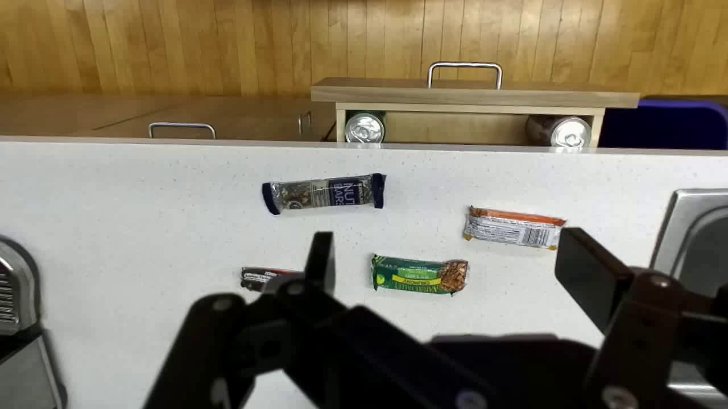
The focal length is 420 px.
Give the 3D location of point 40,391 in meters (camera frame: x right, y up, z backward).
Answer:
(-0.504, -0.296, -0.639)

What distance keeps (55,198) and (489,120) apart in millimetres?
641

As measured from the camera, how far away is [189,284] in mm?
609

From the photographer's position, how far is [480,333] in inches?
24.35

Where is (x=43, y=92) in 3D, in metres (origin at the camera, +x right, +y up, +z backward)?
(-1.053, 0.349, -1.348)

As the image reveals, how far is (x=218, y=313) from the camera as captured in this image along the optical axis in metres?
0.102

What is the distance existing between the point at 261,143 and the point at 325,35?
33.60 inches

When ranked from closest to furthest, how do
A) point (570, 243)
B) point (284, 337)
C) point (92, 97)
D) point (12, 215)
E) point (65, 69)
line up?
point (284, 337) → point (570, 243) → point (12, 215) → point (92, 97) → point (65, 69)

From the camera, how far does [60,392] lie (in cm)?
67.8

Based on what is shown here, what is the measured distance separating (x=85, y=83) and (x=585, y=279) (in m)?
1.625

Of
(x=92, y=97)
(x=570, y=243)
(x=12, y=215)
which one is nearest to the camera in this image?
(x=570, y=243)

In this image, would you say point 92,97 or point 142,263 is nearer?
point 142,263

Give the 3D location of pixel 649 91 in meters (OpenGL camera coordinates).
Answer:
(0.883, 0.341, -1.304)

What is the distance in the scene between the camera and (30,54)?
52.57 inches

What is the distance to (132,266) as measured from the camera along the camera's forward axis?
0.602 m

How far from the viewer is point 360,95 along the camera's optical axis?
0.555 meters

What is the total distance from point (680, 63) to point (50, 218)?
1622 millimetres

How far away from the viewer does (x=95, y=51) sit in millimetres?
1324

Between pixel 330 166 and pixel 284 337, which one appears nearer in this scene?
pixel 284 337

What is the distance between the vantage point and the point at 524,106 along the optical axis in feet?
1.817

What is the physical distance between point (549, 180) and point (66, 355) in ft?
2.547

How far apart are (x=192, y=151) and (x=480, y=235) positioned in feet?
1.284

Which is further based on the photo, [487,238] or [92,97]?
[92,97]
